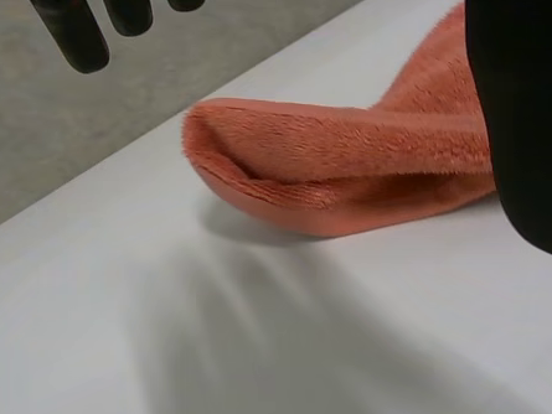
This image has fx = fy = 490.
Of the pair the spot at pixel [87, 127] and the spot at pixel [48, 246], the one farther out is the spot at pixel [87, 127].
The spot at pixel [125, 98] is at a depth of 59cm.
The camera sees the spot at pixel [44, 207] at a depth of 54cm.
